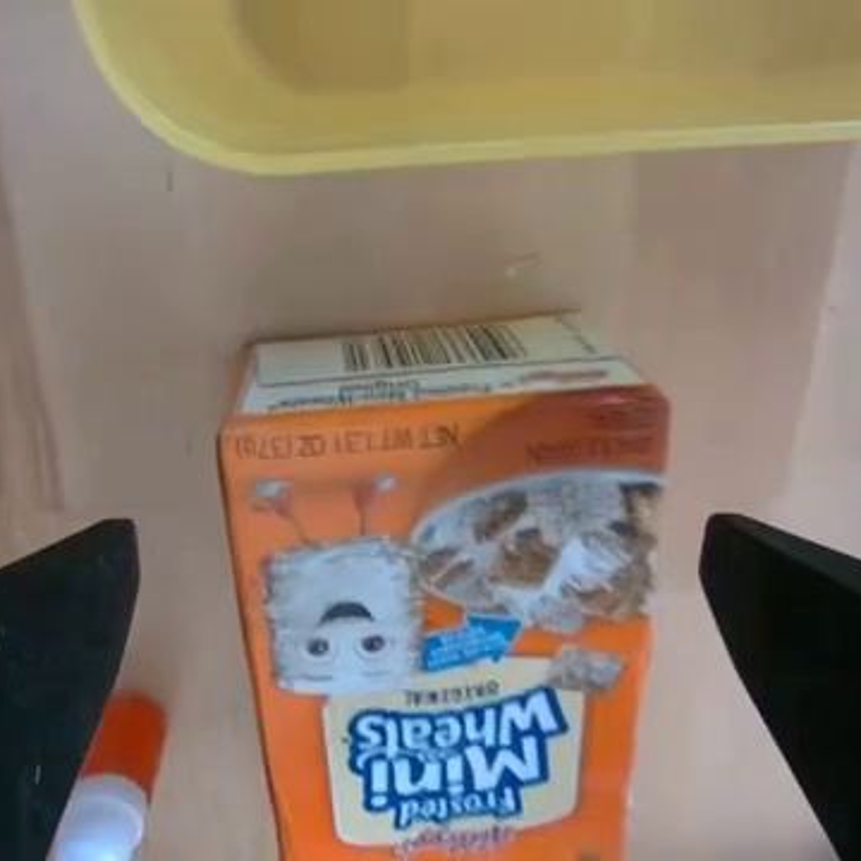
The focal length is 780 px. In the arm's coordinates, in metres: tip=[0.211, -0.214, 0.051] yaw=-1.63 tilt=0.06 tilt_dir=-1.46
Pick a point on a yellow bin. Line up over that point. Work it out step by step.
Yellow bin: at (563, 84)
Spot straight below the gripper: (421, 496)
Error right in the image: about 0.030 m
Error up in the image: about 0.066 m
Image right, in the arm's axes = (cos(yaw), sin(yaw)) = (cos(-1.63), sin(-1.63)) = (-0.059, -0.998)
Image up, in the arm's axes = (-sin(yaw), cos(yaw)) = (0.998, -0.059)
Move = error right * image right + error up * image up = 0.030 * (-0.059, -0.998) + 0.066 * (0.998, -0.059) = (0.064, -0.034) m
Target = tip + move = (0.211, -0.214) + (0.064, -0.034) = (0.275, -0.248) m
Distance to move = sqrt(0.064^2 + (-0.034)^2) = 0.072 m
Lined up before the move (within 0.02 m)? 0.072 >= 0.02, so no
